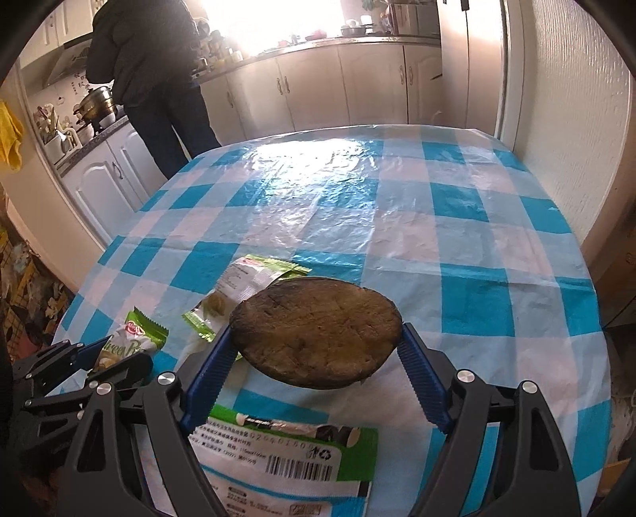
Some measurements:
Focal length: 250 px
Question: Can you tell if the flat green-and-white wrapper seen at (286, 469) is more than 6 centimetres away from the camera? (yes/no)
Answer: yes

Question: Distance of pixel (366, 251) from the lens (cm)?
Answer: 18.4 centimetres

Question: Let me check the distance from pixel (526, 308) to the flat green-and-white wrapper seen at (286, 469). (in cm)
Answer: 17.9 centimetres

